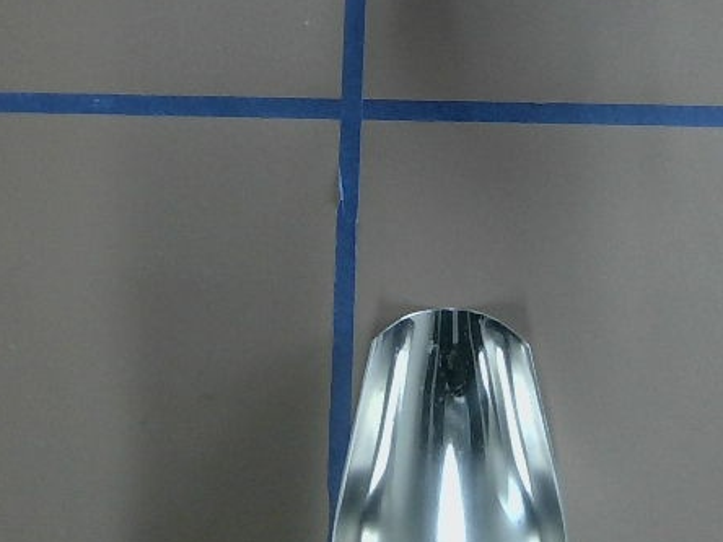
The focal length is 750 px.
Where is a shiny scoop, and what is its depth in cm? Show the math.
Location: (448, 476)
Opposite edges: (347, 456), (552, 456)
Apparent size = 552 - 347 = 205 px
Physical size: about 9.0 cm
Depth = focal length * physical size / apparent size = 750 * 9.0 / 205 = 32.9 cm
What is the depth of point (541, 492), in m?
0.327
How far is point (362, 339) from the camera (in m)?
0.354
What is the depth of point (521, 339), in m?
0.341
